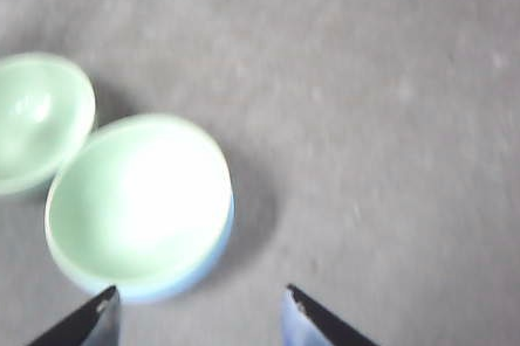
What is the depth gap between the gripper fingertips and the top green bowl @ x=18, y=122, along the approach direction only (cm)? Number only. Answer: 37.1
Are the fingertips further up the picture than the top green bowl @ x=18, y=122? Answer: no
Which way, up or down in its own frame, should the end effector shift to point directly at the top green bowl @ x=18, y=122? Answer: down
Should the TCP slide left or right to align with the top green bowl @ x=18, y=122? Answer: left
